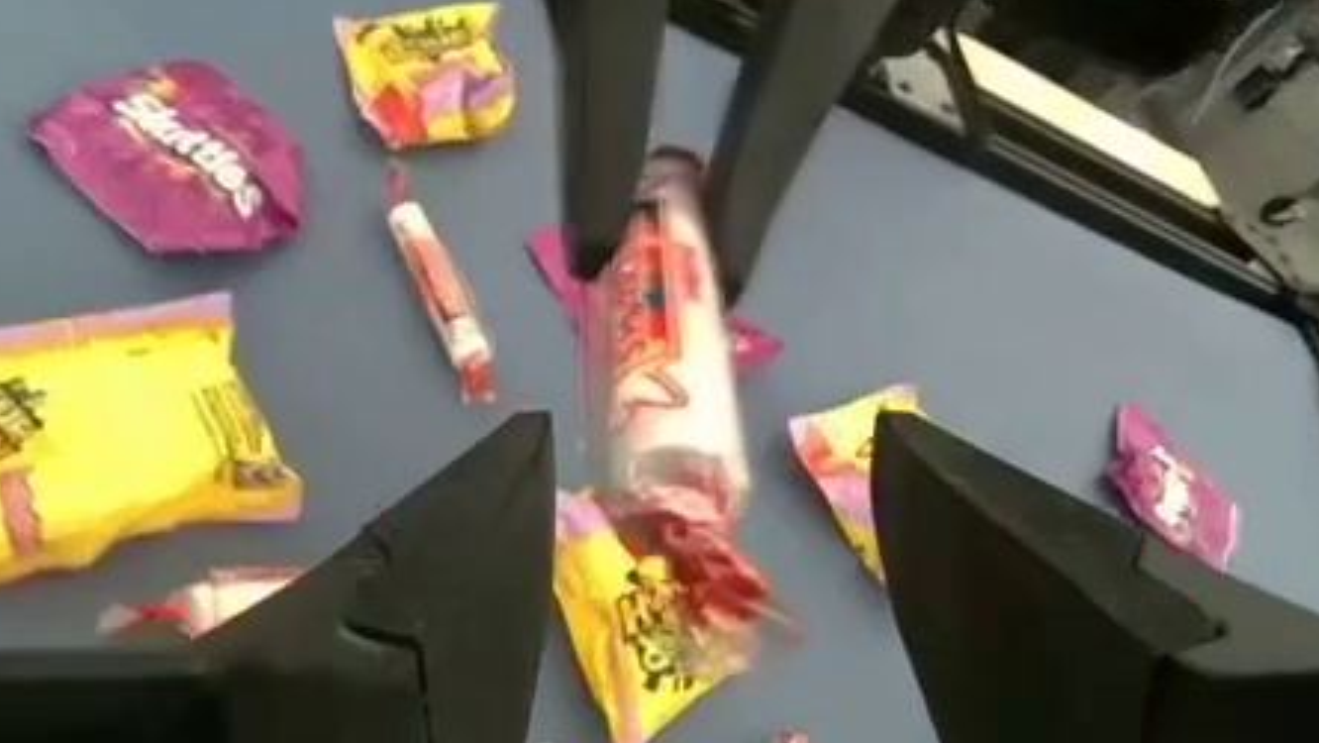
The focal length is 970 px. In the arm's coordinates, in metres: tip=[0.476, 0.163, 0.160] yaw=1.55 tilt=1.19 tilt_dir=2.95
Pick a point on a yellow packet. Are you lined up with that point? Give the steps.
Yellow packet: at (99, 438)
Where the gripper would land if it went straight down: (722, 449)
Gap right in the image ≈ -0.088 m
Gap up in the image ≈ 0.070 m
Image right, in the arm's axes = (cos(yaw), sin(yaw)) = (cos(1.55), sin(1.55)) = (0.021, 1.000)
Image up, in the arm's axes = (-sin(yaw), cos(yaw)) = (-1.000, 0.021)
Move = gap right · image right + gap up · image up = -0.088 · (0.021, 1.000) + 0.070 · (-1.000, 0.021) = (-0.072, -0.087) m
Goal = tip + move = (0.476, 0.163) + (-0.072, -0.087) = (0.404, 0.076) m
Length of the move = √((-0.072)² + (-0.087)²) = 0.113 m
Lined up (within 0.02 m)? 0.113 ≥ 0.02, so no
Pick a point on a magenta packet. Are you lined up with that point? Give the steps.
Magenta packet: at (167, 150)
Where the gripper would land if it went straight down: (722, 449)
Gap right in the image ≈ -0.109 m
Gap up in the image ≈ 0.180 m
Image right, in the arm's axes = (cos(yaw), sin(yaw)) = (cos(1.55), sin(1.55)) = (0.021, 1.000)
Image up, in the arm's axes = (-sin(yaw), cos(yaw)) = (-1.000, 0.021)
Move = gap right · image right + gap up · image up = -0.109 · (0.021, 1.000) + 0.180 · (-1.000, 0.021) = (-0.182, -0.105) m
Goal = tip + move = (0.476, 0.163) + (-0.182, -0.105) = (0.294, 0.058) m
Length of the move = √((-0.182)² + (-0.105)²) = 0.210 m
Lined up (within 0.02 m)? 0.210 ≥ 0.02, so no
